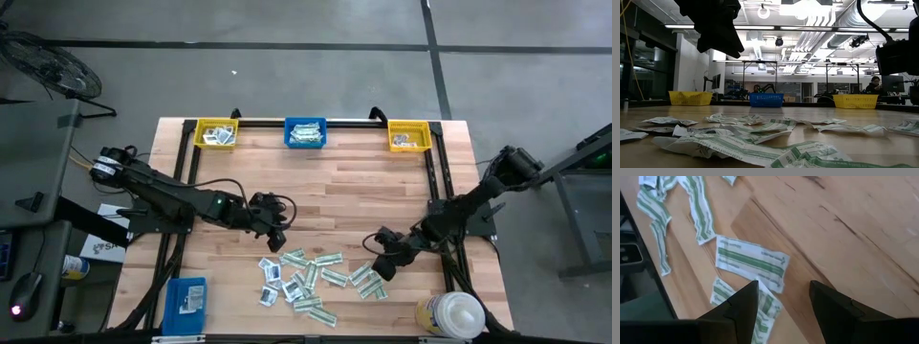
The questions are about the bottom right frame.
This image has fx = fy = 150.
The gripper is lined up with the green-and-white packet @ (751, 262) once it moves 2.9 cm left and 0.5 cm up.
